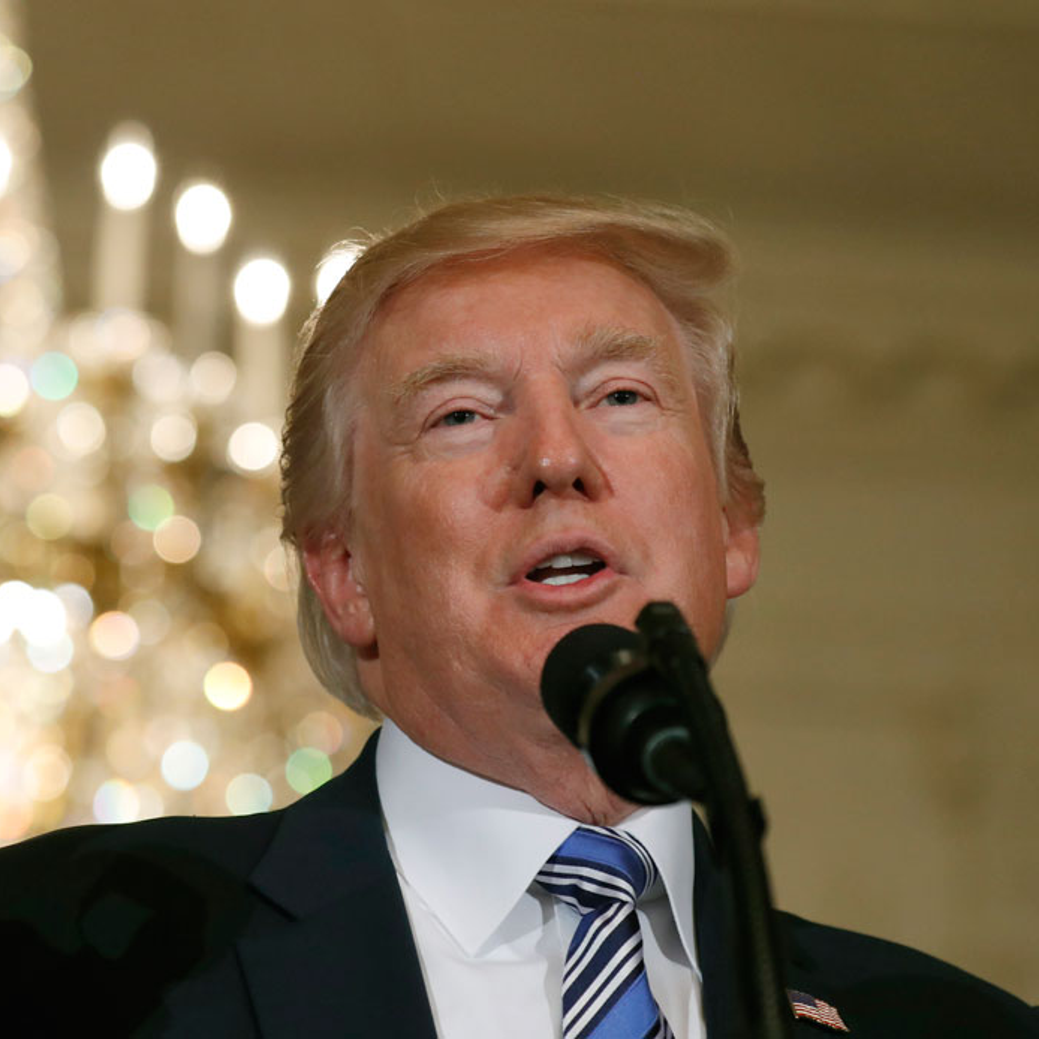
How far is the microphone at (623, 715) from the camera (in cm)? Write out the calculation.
Edge pixels: (571, 632), (670, 804)
Real size across the view ≈ 11.0 cm
Size in the image = √((670 − 571)² + (804 − 632)²) = 198 px
Focal length ≈ 3850 px
Depth = focal length × real size / size in the image = 3850 × 11.0 / 198 = 213.9 cm
